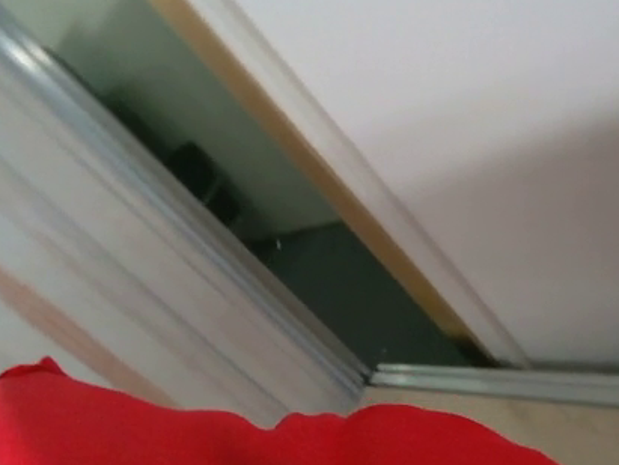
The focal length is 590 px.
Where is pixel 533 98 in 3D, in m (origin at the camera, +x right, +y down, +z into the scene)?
(0.208, -0.124, 0.542)

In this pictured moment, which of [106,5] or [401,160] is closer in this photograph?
[401,160]

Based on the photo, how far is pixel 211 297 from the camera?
0.946 m

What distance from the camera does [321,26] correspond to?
626 millimetres

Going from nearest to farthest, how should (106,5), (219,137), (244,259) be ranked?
(244,259) < (106,5) < (219,137)

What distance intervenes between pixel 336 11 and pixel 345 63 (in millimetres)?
63

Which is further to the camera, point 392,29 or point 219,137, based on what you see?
point 219,137

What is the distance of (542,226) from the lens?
0.659 m

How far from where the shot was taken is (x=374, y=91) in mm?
651

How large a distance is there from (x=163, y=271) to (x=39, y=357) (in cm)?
20.5

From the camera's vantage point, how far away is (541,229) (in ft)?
2.174

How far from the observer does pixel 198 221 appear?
0.928 metres

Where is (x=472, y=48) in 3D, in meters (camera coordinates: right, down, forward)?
(0.150, -0.169, 0.542)

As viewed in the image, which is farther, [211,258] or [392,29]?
[211,258]

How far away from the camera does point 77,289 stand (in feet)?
2.742

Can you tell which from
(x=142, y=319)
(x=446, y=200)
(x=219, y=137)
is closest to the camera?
(x=446, y=200)

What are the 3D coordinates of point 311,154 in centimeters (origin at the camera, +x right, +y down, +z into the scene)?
(0.3, -10.3, 79.0)

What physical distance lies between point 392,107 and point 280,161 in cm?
286.3

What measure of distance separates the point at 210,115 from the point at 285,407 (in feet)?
9.054

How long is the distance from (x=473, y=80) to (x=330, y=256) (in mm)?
2898

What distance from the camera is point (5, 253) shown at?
791 mm

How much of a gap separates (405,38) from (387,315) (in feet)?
6.852

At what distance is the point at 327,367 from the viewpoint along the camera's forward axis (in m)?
1.047
